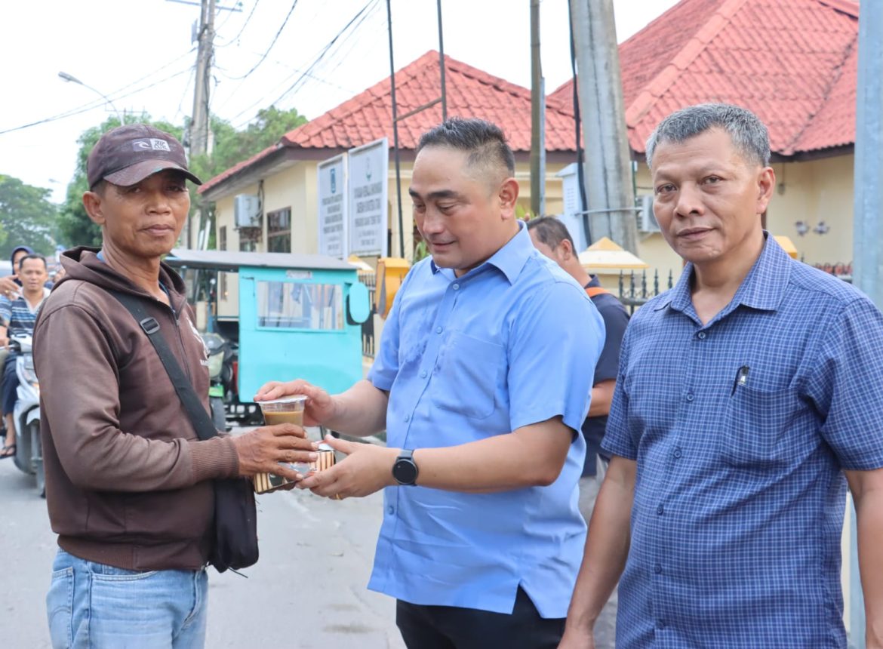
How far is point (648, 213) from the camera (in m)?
7.902
